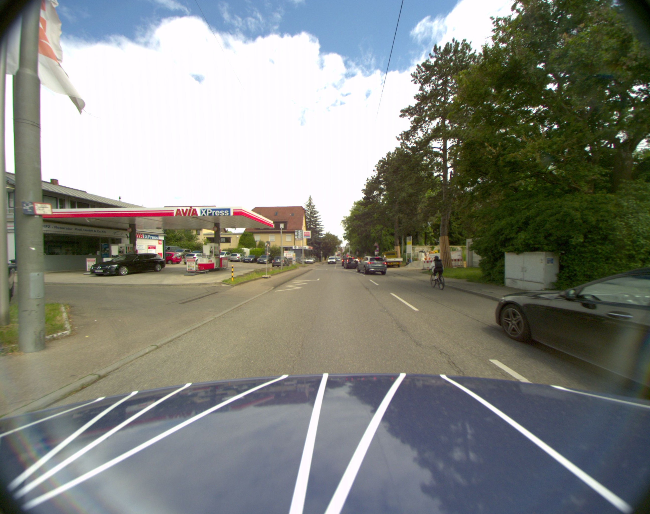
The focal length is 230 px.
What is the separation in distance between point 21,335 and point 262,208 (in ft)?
181

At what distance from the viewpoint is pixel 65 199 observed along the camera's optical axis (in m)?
17.5

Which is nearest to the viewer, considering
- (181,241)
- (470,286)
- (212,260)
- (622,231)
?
(622,231)

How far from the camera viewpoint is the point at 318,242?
231 ft

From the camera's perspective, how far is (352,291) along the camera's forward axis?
10.7 m

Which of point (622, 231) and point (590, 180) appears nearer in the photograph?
point (622, 231)

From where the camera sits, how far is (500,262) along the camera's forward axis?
11.1 metres

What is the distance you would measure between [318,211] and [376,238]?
28.4 m

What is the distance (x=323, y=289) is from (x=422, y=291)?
189 inches

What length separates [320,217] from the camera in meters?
71.3

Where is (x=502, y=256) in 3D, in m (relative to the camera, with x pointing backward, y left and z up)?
(-11.33, -8.74, 0.13)

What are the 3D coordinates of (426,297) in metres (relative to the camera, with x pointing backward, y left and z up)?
(-8.93, -3.93, -1.47)

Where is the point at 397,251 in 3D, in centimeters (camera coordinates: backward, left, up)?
(-3800, -1191, 127)

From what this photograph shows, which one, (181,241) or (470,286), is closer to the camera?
(470,286)

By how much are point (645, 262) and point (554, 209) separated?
2.62m

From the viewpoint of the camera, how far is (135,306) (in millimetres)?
7795

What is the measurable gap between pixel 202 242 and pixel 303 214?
22.3m

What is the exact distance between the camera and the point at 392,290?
34.8 ft

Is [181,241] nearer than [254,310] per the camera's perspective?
No

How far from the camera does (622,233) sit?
6699 millimetres

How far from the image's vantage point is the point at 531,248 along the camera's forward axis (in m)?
8.84

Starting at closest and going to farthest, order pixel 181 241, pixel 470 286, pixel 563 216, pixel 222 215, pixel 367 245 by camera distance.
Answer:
1. pixel 563 216
2. pixel 470 286
3. pixel 222 215
4. pixel 181 241
5. pixel 367 245

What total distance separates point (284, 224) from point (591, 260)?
1901 inches
